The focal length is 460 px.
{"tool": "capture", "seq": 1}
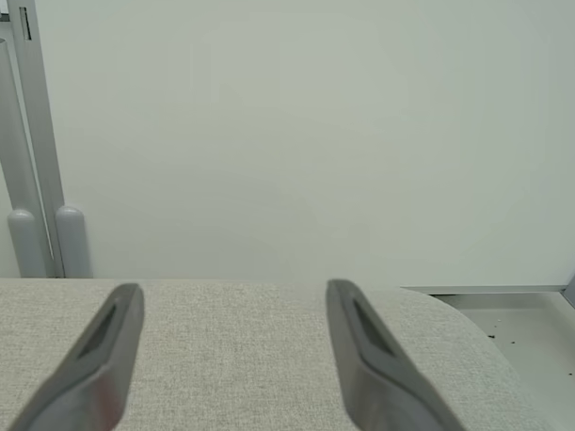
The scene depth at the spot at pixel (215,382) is 11.4 in.
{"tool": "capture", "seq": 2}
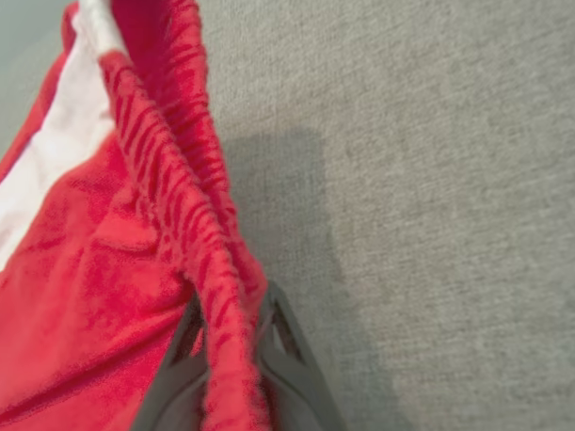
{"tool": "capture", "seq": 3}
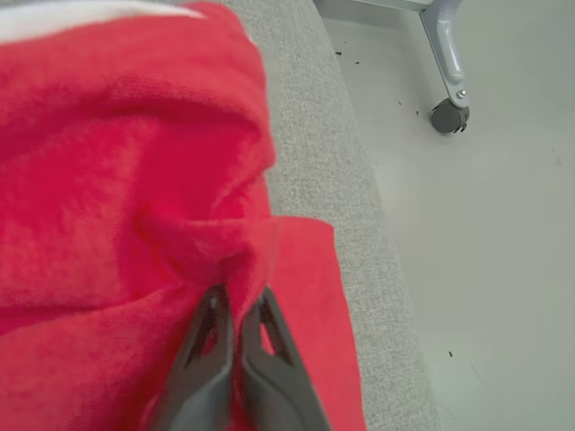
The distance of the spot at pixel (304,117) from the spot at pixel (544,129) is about 41.5 in.
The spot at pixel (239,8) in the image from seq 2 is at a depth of 7.8 in.
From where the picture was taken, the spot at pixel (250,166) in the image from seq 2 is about 6.1 in away.
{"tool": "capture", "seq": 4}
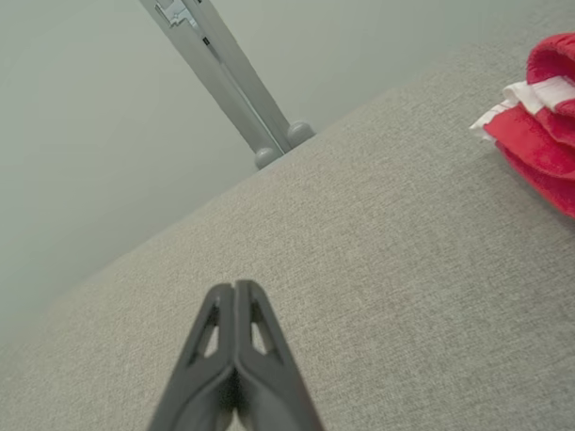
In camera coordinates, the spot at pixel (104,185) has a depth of 28.4 in.
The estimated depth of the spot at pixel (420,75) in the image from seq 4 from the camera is 16.1 in.
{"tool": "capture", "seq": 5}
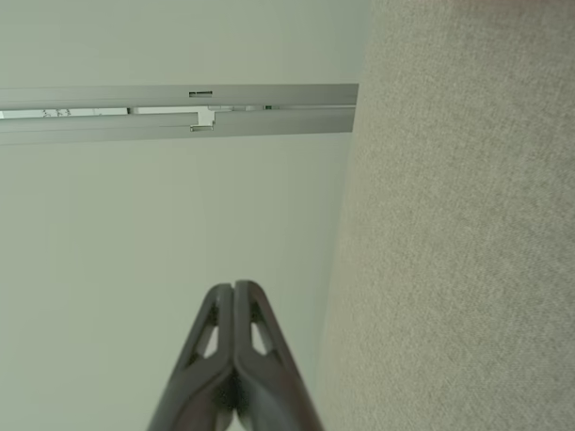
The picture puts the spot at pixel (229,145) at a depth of 27.1 in.
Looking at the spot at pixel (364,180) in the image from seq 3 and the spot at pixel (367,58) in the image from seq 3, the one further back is the spot at pixel (367,58) in the image from seq 3.
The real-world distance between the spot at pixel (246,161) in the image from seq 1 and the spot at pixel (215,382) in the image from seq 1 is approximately 13.1 in.
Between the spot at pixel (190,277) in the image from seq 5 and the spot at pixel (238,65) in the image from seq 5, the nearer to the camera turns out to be the spot at pixel (238,65) in the image from seq 5.
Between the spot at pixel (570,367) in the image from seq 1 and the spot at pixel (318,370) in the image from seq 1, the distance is 34.8 in.
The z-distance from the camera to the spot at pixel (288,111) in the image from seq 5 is 26.8 in.
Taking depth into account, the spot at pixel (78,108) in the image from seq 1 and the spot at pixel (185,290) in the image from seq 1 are 10.9 in apart.
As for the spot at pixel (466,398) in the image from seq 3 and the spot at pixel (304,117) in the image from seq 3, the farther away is the spot at pixel (466,398) in the image from seq 3.
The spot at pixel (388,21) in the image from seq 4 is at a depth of 24.3 in.
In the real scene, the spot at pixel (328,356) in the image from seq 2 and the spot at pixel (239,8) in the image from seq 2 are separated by 5.9 in, point to point.
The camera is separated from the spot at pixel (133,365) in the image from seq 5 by 31.9 in.
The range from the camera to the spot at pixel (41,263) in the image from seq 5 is 27.1 in.
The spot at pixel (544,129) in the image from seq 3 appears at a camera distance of 44.8 in.
